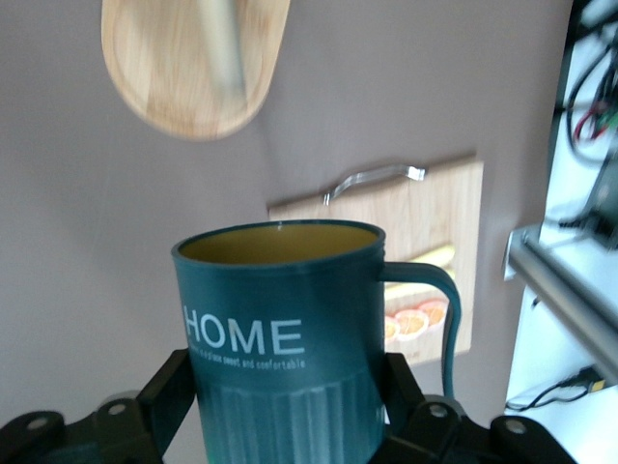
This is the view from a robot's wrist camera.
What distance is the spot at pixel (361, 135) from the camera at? 38.2 cm.
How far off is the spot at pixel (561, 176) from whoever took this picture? Its depth is about 45.3 cm.
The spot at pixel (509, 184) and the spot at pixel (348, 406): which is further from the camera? The spot at pixel (509, 184) is further away.
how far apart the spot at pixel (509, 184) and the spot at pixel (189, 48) 37.3 cm or so.
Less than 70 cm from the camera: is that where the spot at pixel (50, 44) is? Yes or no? yes
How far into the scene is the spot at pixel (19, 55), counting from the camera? Maybe 30.1 cm.
